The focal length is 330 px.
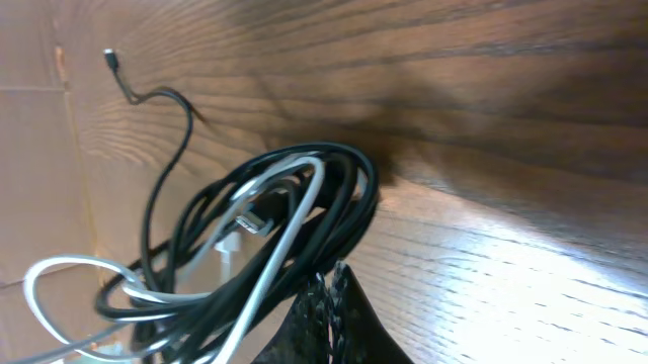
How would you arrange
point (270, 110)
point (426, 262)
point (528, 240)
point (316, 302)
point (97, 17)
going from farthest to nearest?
point (97, 17)
point (270, 110)
point (426, 262)
point (528, 240)
point (316, 302)

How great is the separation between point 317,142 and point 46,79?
2.544 feet

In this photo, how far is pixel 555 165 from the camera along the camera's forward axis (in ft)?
0.309

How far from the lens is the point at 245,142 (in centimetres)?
21.3

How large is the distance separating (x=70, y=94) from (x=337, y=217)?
788 millimetres

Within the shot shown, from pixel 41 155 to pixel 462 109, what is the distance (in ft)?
2.747

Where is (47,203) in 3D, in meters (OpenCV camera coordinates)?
(-0.578, 0.049, 0.686)

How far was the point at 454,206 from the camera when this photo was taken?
0.119m

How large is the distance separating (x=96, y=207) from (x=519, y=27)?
775 millimetres

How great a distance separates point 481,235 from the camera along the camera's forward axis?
0.371 feet

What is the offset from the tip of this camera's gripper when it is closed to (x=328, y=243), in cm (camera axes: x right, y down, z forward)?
(0.3, -1.4, 1.3)

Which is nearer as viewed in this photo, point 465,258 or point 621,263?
point 621,263

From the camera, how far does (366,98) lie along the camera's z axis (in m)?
0.139

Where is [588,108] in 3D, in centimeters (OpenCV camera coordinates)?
(7.2, -1.9, 8.7)

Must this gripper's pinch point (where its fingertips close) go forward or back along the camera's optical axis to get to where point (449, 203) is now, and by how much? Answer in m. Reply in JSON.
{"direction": "forward", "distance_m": 0.025}

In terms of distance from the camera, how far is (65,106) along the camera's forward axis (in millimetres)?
686

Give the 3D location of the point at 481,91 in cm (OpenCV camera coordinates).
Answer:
(5.2, -2.9, 10.5)

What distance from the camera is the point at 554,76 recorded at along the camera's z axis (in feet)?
0.299

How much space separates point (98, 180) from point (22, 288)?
1.062 feet

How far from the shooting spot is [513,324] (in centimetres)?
11.0

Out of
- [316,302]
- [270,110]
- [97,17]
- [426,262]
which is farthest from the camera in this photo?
[97,17]

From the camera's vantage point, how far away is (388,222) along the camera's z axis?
141 mm

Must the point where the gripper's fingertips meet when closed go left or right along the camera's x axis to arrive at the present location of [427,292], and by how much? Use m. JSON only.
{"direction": "right", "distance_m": 0.043}

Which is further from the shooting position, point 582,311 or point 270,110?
point 270,110

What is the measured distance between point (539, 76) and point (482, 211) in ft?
0.148

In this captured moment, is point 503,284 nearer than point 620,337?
No

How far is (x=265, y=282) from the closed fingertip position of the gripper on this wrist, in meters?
0.017
